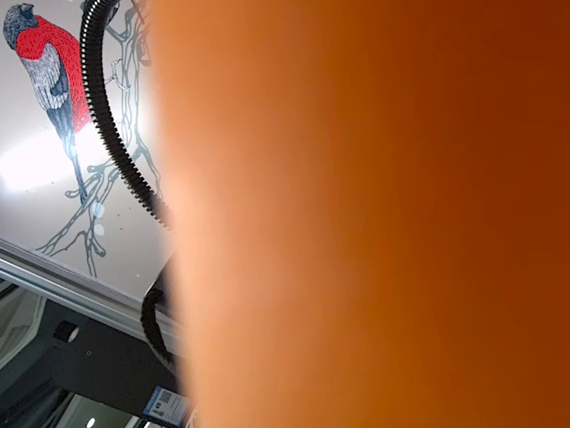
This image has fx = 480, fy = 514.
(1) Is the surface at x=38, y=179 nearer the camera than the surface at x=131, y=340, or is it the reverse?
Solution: surface at x=38, y=179
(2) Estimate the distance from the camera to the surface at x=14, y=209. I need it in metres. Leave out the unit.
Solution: 0.834
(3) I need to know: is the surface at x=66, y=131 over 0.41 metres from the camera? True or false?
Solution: true
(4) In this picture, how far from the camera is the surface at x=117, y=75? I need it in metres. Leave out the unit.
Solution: 0.712
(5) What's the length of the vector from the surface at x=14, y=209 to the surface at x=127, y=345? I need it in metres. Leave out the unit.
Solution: 0.298
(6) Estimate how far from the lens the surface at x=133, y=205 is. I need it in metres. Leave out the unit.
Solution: 0.782
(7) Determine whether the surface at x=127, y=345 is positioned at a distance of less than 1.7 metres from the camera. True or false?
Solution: true
